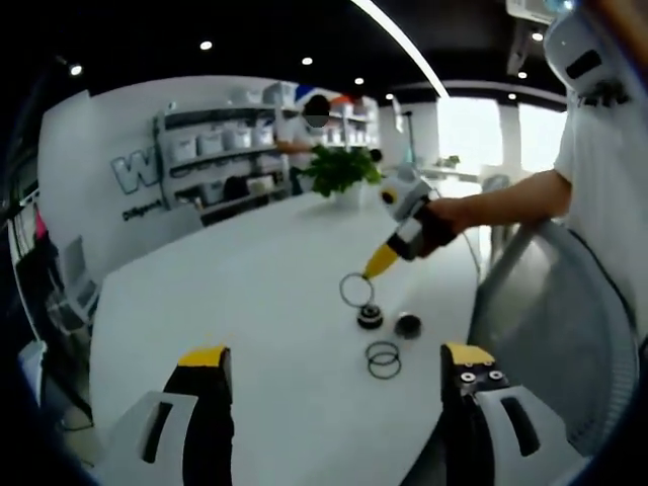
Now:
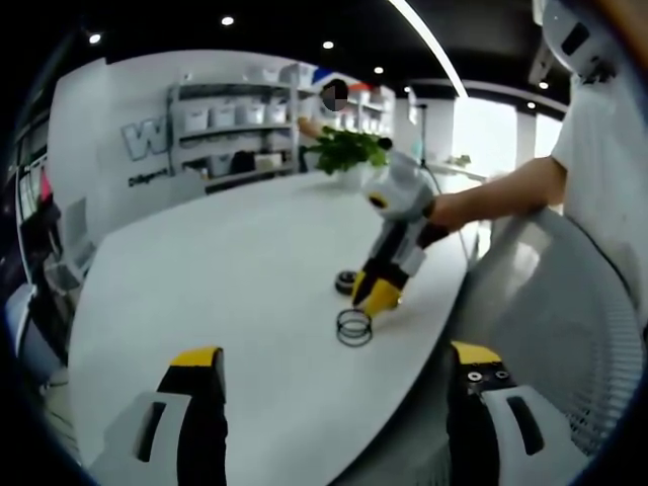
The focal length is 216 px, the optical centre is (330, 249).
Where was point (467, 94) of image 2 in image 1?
[448, 94]
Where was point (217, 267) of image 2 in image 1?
[231, 311]
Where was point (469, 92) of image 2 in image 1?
[450, 92]
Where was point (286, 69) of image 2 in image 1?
[268, 89]
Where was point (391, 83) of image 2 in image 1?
[372, 92]
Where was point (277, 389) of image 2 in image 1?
[322, 432]
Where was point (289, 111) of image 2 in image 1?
[275, 132]
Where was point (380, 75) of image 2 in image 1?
[360, 86]
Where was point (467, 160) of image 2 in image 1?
[456, 160]
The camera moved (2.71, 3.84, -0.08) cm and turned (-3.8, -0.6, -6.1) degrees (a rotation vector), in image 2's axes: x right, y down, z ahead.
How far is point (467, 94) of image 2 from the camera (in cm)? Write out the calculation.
In image 1: (448, 94)
Lens distortion: too large to triangulate
Depth by eye: about 322.7 cm
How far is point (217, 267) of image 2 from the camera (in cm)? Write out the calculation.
In image 1: (231, 311)
Lens distortion: too large to triangulate
Depth by eye: about 38.8 cm
